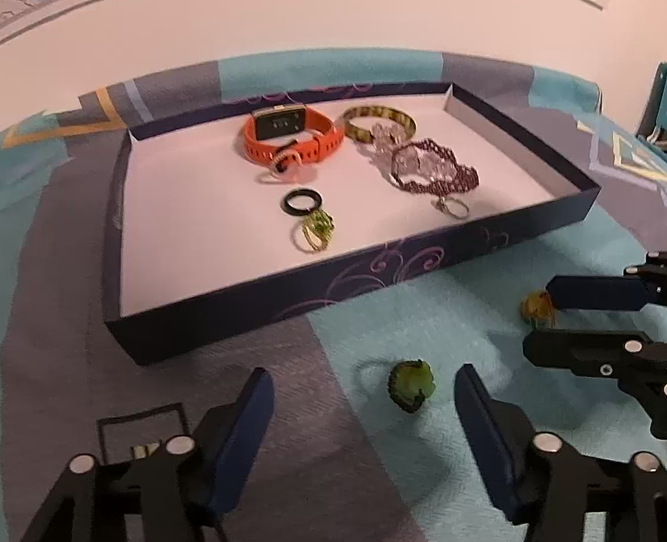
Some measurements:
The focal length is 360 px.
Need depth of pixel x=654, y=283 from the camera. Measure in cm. The depth is 12.6 cm.
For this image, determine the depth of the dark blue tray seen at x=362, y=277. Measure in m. Its depth is about 0.156 m.
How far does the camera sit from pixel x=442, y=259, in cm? Depth: 17.4 cm.
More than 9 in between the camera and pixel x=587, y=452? no
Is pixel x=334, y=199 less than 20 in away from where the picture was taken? yes
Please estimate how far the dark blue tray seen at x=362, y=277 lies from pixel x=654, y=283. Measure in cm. Around 14.8 cm, point to point.
